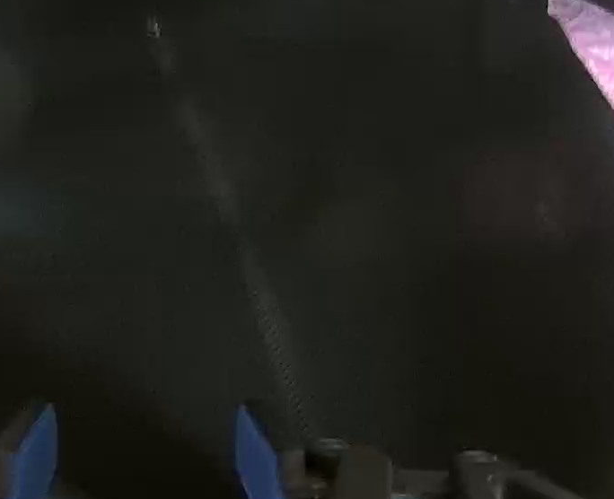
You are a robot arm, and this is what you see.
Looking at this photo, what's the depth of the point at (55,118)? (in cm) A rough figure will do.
27 cm
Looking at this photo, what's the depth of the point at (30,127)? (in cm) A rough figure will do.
27 cm
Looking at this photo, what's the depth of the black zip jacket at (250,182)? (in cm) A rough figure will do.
27 cm
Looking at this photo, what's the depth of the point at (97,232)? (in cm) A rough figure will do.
25 cm
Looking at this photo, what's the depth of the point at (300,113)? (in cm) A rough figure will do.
28 cm
